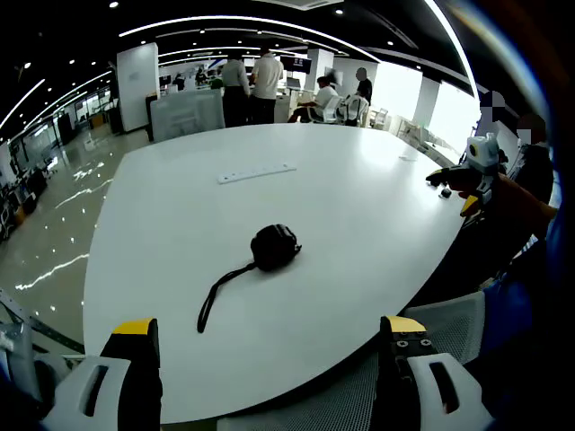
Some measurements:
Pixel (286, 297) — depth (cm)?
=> 33.9 centimetres
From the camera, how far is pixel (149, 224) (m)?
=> 0.431 metres
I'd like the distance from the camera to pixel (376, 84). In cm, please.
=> 343.9 centimetres
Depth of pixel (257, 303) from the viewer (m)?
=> 0.326 metres
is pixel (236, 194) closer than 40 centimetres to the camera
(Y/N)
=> N
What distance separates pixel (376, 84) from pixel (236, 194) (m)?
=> 5.440 metres
